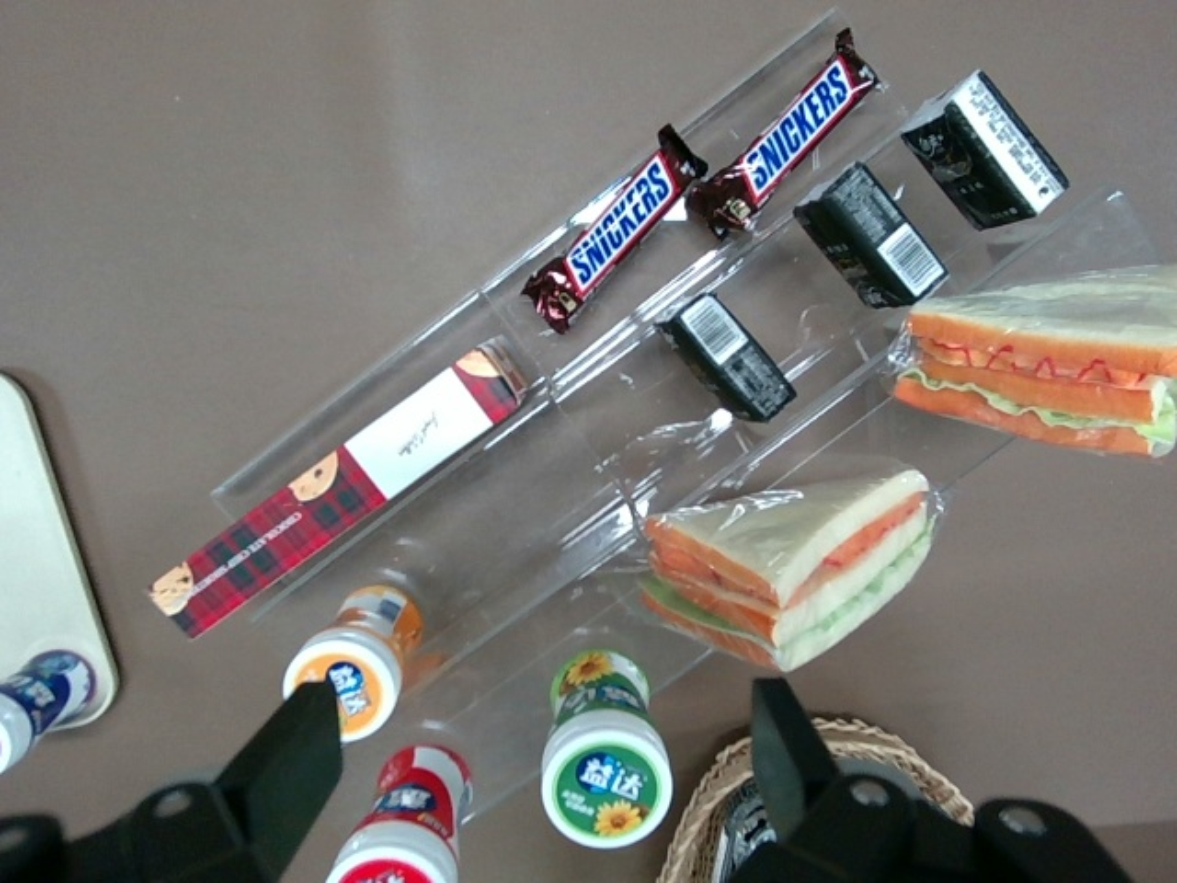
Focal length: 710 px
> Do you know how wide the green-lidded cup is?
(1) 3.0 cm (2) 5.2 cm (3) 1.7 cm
2
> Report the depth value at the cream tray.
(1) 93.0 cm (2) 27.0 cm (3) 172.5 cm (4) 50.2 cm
4
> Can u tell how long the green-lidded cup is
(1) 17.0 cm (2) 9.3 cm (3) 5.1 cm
2
